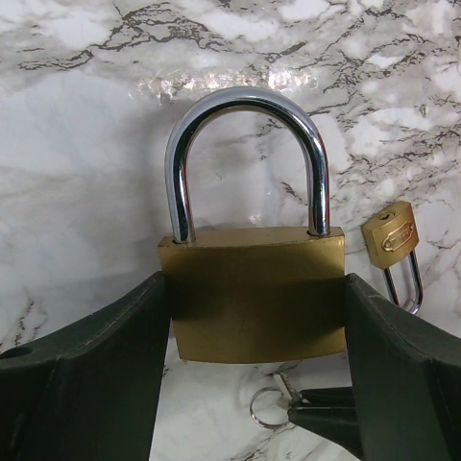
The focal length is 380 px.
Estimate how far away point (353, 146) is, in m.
0.18
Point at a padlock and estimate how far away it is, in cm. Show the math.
Location: (257, 292)
Edge pixels: (251, 87), (251, 362)
Apparent span = 362 - 87 = 275 px
True span: about 9.8 cm
Distance = focal length * true span / apparent span = 380 * 9.8 / 275 = 13.5 cm
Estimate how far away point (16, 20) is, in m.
0.11
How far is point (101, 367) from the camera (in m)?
0.08
